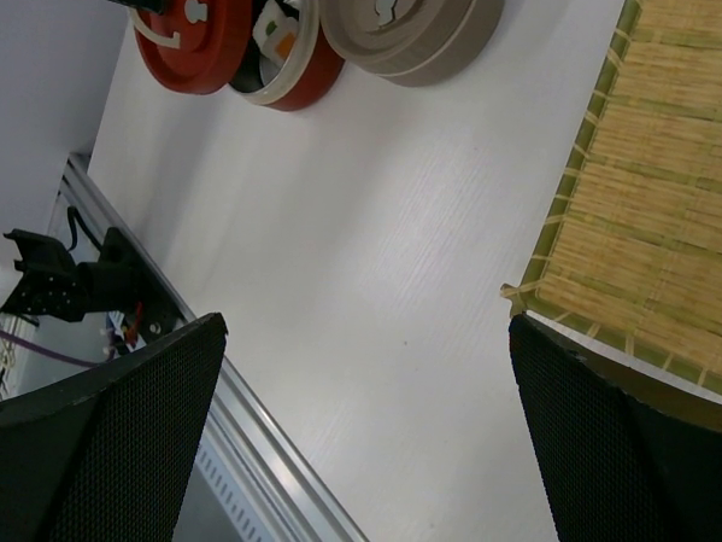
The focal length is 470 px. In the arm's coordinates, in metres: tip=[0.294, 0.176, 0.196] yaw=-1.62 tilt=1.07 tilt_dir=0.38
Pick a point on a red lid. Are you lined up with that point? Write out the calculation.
Red lid: pixel (192, 47)
Where the gripper would land, going straight down: (527, 303)
Error right in the picture ≈ -0.202 m
Error up in the picture ≈ 0.173 m
Picture right, in the arm's axes = (cos(yaw), sin(yaw)) = (cos(-1.62), sin(-1.62)) = (-0.049, -0.999)
Picture up, in the arm's axes = (-sin(yaw), cos(yaw)) = (0.999, -0.049)
Move = error right × picture right + error up × picture up = -0.202 × (-0.049, -0.999) + 0.173 × (0.999, -0.049) = (0.183, 0.193) m
Goal = tip + move = (0.294, 0.176) + (0.183, 0.193) = (0.477, 0.369) m
Length of the move = √(0.183² + 0.193²) = 0.266 m
Lined up (within 0.02 m)? 0.266 ≥ 0.02, so no
